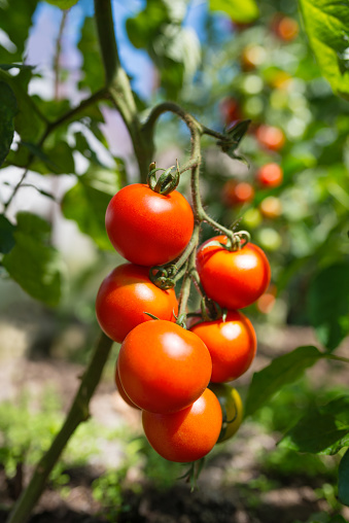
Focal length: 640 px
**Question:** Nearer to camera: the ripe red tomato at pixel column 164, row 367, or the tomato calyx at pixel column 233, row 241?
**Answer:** the ripe red tomato

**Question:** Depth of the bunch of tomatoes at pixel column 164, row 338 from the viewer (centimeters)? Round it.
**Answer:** 39 centimeters

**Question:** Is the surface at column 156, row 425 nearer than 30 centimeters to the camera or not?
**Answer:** no

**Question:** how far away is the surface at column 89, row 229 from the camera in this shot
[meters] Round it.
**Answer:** 0.64 meters

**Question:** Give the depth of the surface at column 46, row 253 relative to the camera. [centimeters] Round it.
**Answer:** 58 centimeters

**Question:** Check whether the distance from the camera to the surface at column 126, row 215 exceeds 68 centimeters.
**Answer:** no

